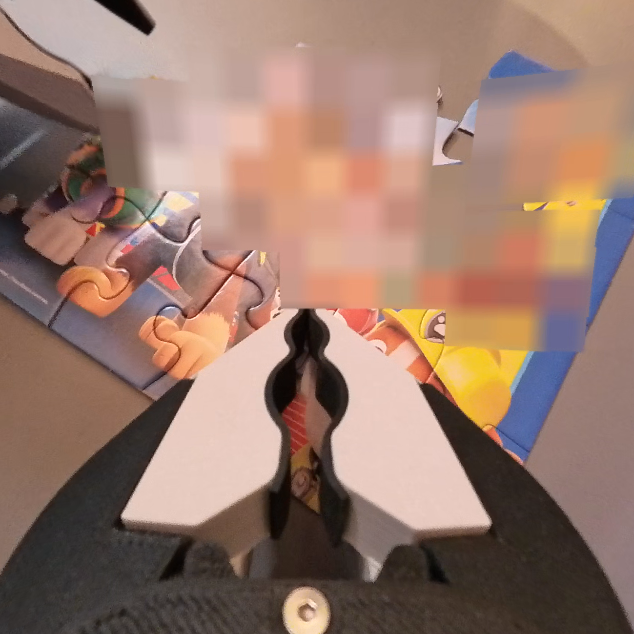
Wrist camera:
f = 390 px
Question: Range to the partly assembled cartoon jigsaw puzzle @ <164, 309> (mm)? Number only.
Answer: 156

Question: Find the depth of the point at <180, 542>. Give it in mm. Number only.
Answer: 59

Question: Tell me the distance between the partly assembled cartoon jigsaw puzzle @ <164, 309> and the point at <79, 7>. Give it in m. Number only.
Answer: 0.172

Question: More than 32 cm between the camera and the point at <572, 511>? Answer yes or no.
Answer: no

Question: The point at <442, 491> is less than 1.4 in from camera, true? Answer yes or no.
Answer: no

